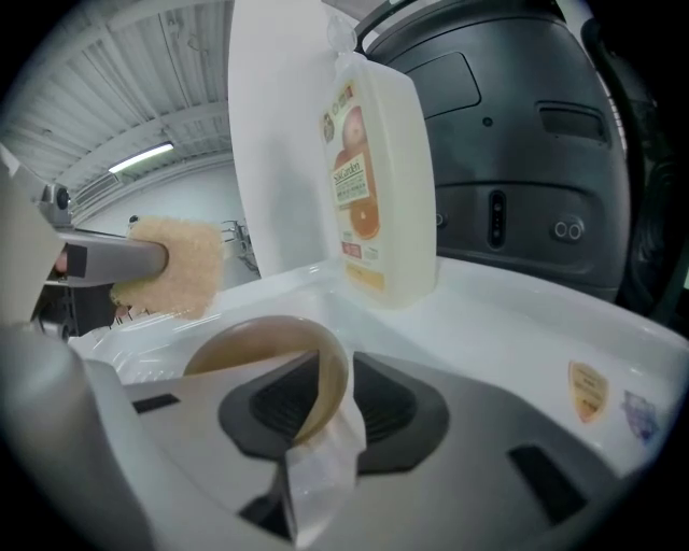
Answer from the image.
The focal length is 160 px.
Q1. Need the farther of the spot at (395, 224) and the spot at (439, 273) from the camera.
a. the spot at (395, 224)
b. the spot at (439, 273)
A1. b

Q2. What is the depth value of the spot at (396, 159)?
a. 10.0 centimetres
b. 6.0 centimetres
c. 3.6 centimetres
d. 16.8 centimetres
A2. a

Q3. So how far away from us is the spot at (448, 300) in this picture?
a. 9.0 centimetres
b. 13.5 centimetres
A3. b

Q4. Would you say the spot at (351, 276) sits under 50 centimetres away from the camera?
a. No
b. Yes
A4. b

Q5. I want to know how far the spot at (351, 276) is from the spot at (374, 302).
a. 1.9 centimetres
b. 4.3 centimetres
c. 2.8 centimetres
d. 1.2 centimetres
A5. b

